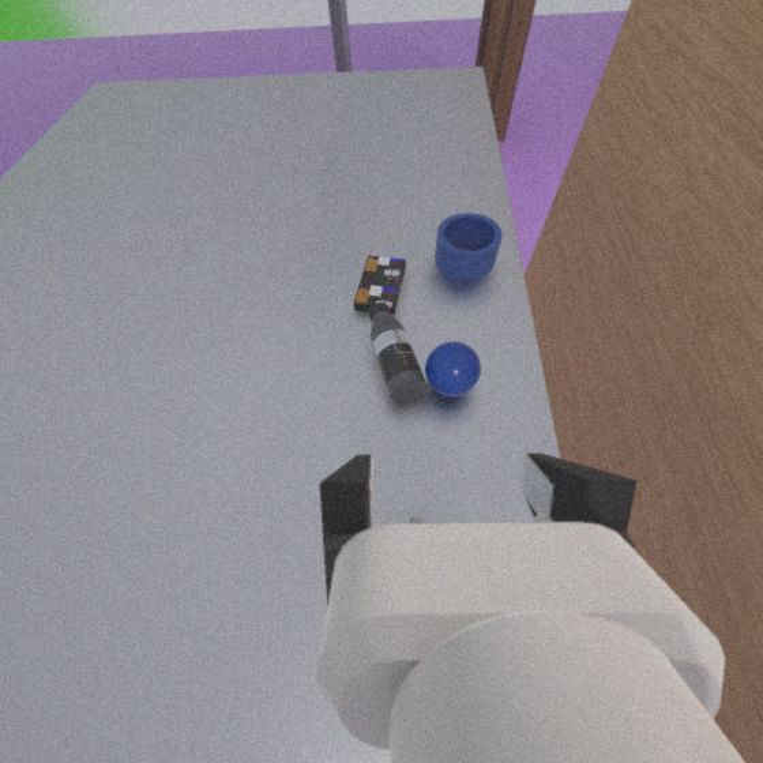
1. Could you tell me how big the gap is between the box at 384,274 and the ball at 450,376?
~10.2 cm
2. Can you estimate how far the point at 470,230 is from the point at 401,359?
~28.4 cm
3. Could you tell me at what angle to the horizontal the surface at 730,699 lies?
~90°
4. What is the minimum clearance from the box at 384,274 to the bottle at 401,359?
~0.8 cm
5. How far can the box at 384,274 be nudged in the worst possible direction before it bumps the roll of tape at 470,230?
~4.8 cm
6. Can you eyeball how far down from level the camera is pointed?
~60°
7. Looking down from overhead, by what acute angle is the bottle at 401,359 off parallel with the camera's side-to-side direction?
~74°
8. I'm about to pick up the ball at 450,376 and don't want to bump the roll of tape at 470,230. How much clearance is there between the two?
~15.2 cm
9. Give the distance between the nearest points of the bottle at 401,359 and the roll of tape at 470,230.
~12.3 cm
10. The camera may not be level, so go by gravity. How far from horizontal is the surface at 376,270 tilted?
~0°
